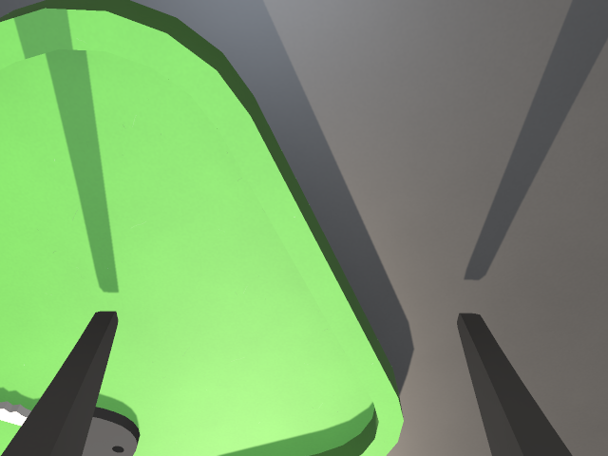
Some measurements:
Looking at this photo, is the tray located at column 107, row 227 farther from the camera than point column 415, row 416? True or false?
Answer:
False.
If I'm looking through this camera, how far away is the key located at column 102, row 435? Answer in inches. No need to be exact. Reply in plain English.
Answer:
The depth at the key located at column 102, row 435 is 7 inches.
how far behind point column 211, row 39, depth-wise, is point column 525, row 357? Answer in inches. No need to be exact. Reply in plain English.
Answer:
The extra depth of point column 525, row 357 over point column 211, row 39 is 2 inches.
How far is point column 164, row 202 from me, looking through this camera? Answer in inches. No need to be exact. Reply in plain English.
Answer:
The estimated depth of point column 164, row 202 from the camera is 5 inches.
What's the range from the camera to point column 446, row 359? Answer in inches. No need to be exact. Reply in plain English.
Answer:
By my estimate, point column 446, row 359 is 7 inches from the camera.
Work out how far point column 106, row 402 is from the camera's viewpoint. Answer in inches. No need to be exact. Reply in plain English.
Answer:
The camera sees point column 106, row 402 at a depth of 7 inches.
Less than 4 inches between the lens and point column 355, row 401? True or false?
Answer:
False.
